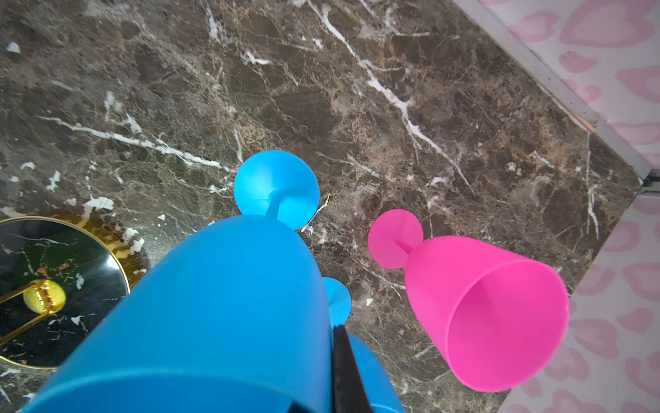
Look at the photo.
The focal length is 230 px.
Question: Depth of the spot at (293, 78) from the viewer? Reply in plain English.
Answer: 254 mm from the camera.

Question: Which of the spot at (103, 178) and the spot at (213, 275) is at the greater distance from the camera? Reply in plain English.
Answer: The spot at (103, 178) is the more distant one.

Question: Determine the distance from the spot at (538, 308) to the spot at (213, 275). Reply in plain English.
Answer: Straight line: 205 mm.

Question: How far is the spot at (221, 129) from me, looking through this camera? Reply in plain English.
Answer: Looks like 251 mm.

Question: Identify the one closer to the camera: the spot at (538, 308) or the spot at (164, 118). Reply in plain English.
Answer: The spot at (538, 308) is closer to the camera.

Question: Say how far the spot at (336, 266) is from the spot at (103, 178). Reply in plain English.
Answer: Just about 270 mm.

